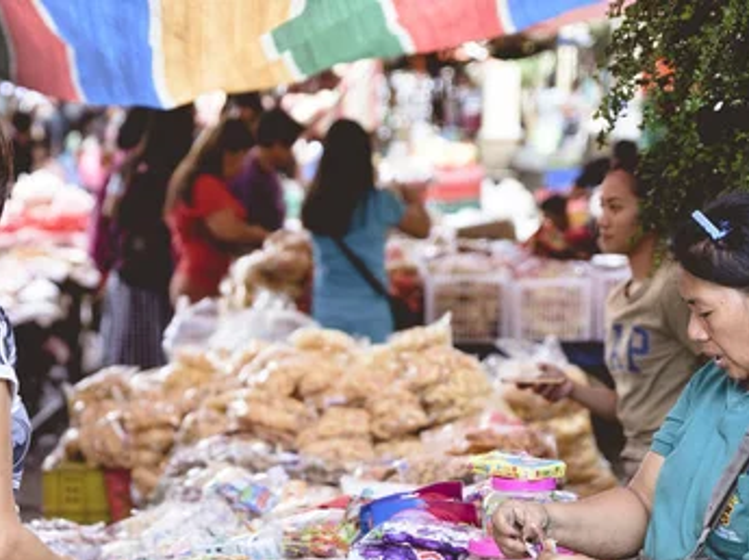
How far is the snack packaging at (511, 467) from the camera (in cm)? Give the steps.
Opposite edges: (469, 464), (566, 468)
Physical size ~ 23.4 cm
Apparent size = sqrt((566 - 469)**2 + (468 - 464)**2) = 97 px
Focal length ~ 1460 px
Distance from the camera = focal length * physical size / apparent size = 1460 * 23.4 / 97 = 352.2 cm
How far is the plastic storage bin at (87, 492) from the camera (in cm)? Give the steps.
Opposite edges: (41, 494), (131, 494)
Physical size ~ 37.5 cm
Apparent size = 131 - 41 = 90 px
Distance from the camera = focal length * physical size / apparent size = 1460 * 37.5 / 90 = 608.3 cm
